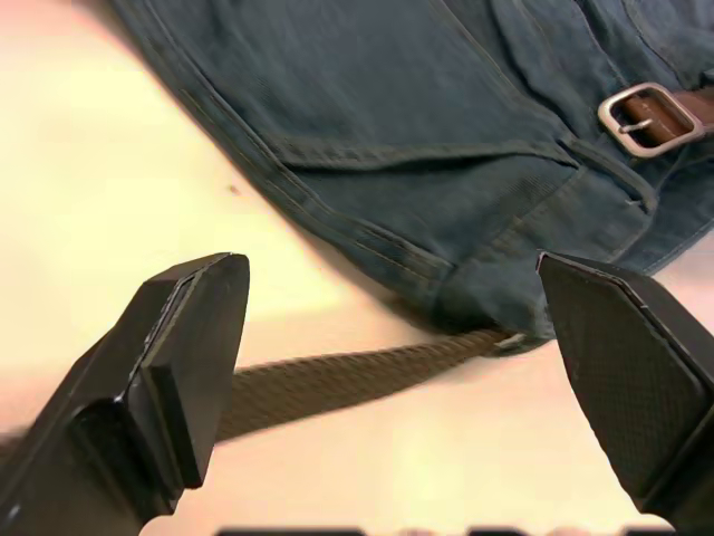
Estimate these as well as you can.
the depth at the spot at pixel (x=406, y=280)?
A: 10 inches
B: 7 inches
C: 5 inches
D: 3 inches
B
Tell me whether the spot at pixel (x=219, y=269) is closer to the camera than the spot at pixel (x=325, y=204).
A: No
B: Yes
B
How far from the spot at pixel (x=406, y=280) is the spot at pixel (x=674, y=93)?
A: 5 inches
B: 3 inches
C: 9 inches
C
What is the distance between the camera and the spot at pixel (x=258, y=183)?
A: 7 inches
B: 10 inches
A
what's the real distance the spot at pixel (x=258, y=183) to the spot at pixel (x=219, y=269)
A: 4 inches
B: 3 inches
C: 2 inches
A
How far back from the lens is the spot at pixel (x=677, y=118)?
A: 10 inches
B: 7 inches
A
